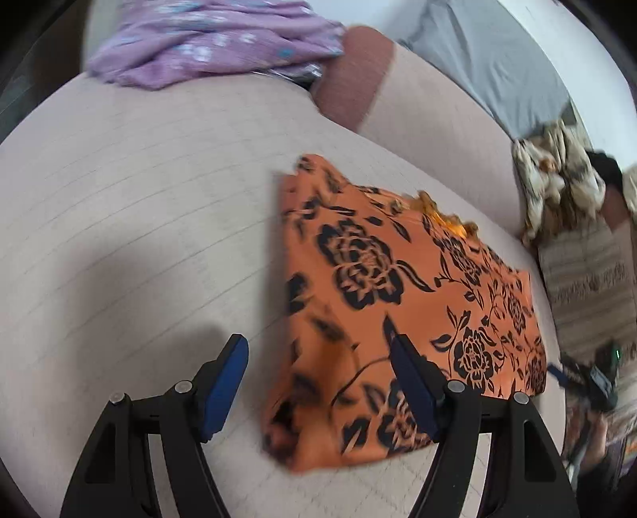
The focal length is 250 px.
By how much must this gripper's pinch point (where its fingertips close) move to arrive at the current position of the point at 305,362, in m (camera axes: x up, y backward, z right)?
(-0.019, -0.011, -0.007)

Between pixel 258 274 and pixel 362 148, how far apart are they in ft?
1.047

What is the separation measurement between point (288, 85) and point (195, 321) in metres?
0.449

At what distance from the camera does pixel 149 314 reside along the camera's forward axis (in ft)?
0.425

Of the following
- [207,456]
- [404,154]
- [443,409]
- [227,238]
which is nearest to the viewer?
[443,409]

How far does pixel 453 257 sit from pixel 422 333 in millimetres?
133

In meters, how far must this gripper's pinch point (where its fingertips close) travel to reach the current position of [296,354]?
0.023

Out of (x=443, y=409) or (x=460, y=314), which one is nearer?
(x=443, y=409)

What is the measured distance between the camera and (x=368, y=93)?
35.3 centimetres

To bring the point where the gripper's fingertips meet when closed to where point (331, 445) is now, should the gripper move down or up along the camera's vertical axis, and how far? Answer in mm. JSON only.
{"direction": "down", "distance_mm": 64}

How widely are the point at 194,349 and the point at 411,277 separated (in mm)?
184

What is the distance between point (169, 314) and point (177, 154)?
16.3 cm

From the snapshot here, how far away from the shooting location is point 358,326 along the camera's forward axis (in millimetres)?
164

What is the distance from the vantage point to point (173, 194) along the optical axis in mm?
176

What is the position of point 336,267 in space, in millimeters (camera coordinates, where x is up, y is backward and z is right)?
(4, -183, 13)

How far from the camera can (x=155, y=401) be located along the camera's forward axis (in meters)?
0.067

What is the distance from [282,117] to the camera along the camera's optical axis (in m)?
0.306

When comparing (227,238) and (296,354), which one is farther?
(227,238)

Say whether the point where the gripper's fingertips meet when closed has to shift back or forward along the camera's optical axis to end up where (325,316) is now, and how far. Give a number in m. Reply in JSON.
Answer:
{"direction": "forward", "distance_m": 0.028}

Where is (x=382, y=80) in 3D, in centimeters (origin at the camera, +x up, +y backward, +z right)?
(34.9, -33.6, 11.7)

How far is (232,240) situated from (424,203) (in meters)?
0.257

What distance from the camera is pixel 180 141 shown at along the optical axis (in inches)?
8.09

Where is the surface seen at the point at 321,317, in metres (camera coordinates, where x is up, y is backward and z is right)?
(-0.028, -0.157, 0.002)

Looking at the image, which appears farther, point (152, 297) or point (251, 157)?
point (251, 157)

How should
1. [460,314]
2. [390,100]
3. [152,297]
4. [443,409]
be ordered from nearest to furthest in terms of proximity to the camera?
[443,409]
[152,297]
[460,314]
[390,100]

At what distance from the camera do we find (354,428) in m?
0.126

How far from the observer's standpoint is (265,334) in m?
0.160
